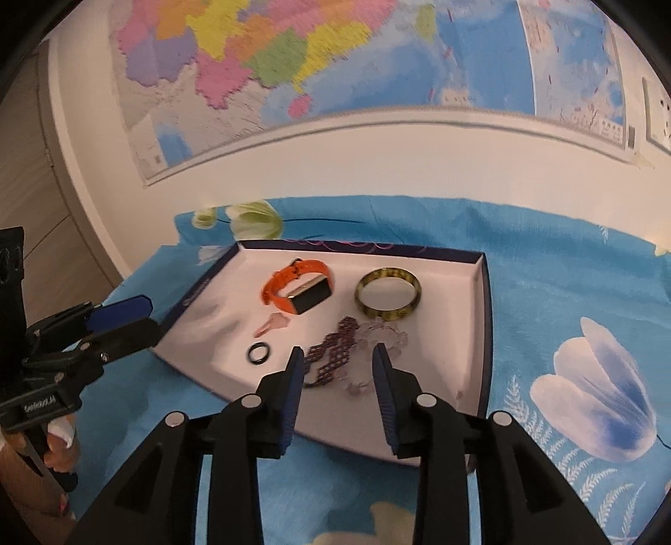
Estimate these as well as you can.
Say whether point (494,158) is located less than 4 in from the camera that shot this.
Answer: no
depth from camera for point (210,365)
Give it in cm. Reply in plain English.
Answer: In this image, the depth of point (210,365) is roughly 21.3 cm.
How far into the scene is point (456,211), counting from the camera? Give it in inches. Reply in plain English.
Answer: The depth of point (456,211) is 10.4 in.
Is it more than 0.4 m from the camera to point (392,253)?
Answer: no
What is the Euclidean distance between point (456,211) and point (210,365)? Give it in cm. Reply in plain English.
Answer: Straight-line distance, point (456,211) to point (210,365): 30.8 cm.
